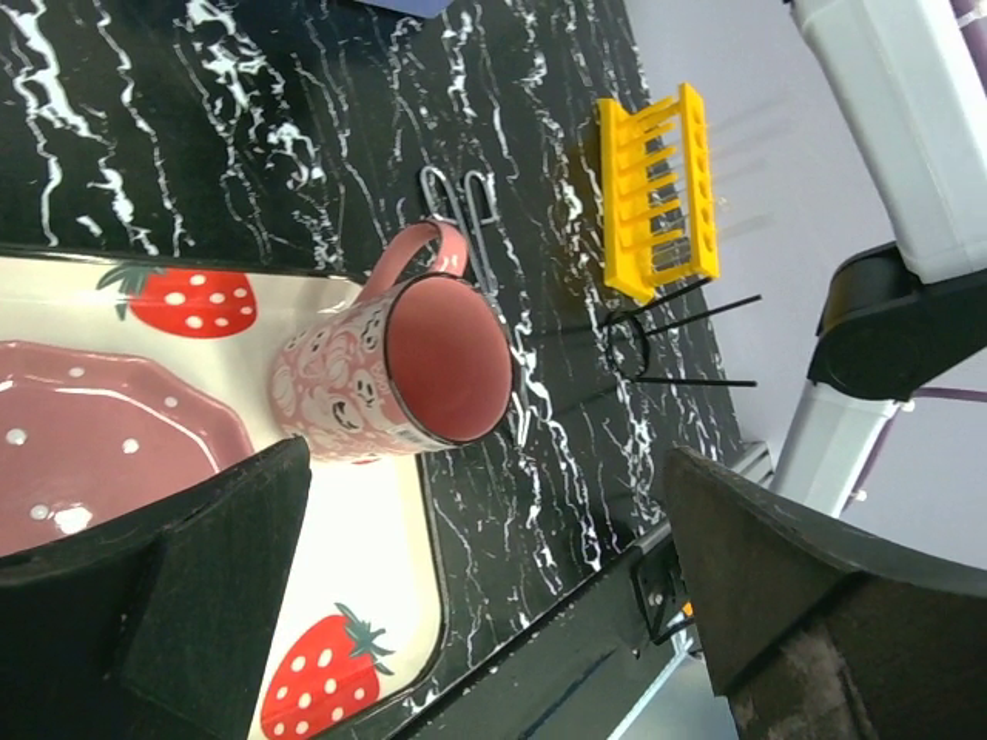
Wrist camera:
Query: Euclidean distance, fingertips → the pink plate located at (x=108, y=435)?
(a) 4.7 in (b) 8.7 in
Result: b
Query: How far ahead of the fingertips, along the approach axis, is the strawberry tray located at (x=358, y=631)?
(a) 2.6 in (b) 1.3 in (c) 10.0 in (d) 5.1 in
Result: b
Query: In this image, is the cup less than 6.8 in from the tips of the fingers?
(a) No (b) Yes
Result: a
Query: Which side would I find the strawberry tray on relative to my fingers, left or right?
(a) left (b) right
Result: a
